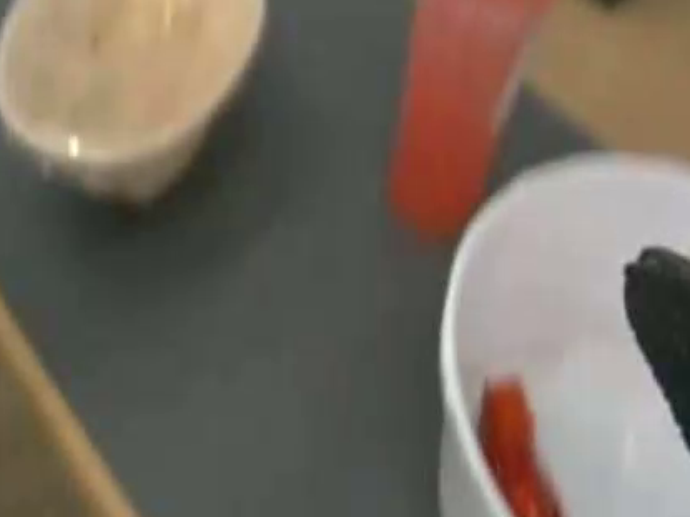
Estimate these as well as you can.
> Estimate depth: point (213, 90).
46.1 centimeters from the camera.
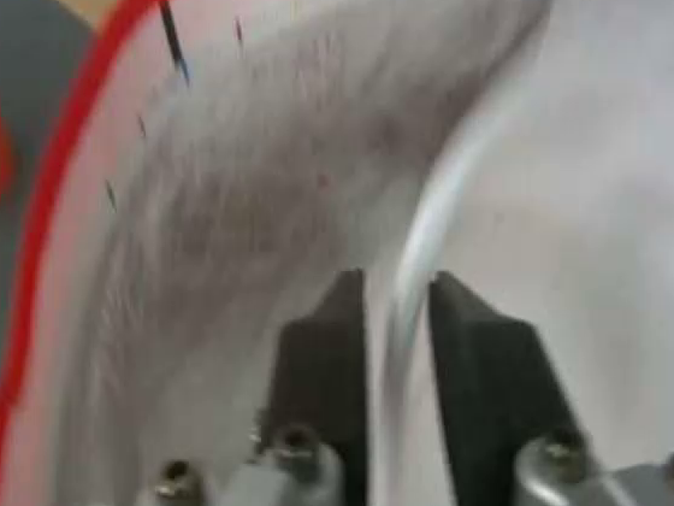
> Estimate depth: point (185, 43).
15.9 centimeters from the camera.
